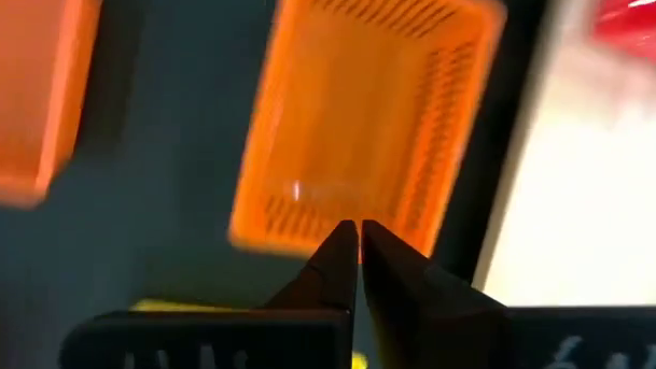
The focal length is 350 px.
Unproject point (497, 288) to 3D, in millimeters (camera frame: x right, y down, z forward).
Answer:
(117, 72, 241)

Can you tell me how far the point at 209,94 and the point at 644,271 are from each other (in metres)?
0.353

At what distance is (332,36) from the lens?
0.721 ft

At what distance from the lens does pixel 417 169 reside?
0.240 m

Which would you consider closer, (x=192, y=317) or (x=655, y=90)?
(x=192, y=317)

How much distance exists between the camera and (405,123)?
0.792 feet

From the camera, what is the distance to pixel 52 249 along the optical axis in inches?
8.43

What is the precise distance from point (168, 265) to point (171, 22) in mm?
150

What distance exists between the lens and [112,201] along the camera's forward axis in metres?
0.215

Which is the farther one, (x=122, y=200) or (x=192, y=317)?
(x=122, y=200)

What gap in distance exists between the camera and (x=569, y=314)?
0.117ft

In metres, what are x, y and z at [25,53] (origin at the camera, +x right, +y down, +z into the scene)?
(-0.162, -0.070, 0.188)

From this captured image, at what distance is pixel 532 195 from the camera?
236 mm

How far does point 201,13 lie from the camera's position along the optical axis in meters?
0.203

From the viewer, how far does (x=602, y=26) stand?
0.724 ft

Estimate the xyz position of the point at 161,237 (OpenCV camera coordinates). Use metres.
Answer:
(-0.107, 0.034, 0.226)

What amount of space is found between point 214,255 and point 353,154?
115 mm

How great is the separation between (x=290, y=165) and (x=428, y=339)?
18.3 cm

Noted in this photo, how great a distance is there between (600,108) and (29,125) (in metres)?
0.358

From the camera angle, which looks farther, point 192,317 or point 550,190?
point 550,190

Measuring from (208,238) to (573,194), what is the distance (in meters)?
0.256
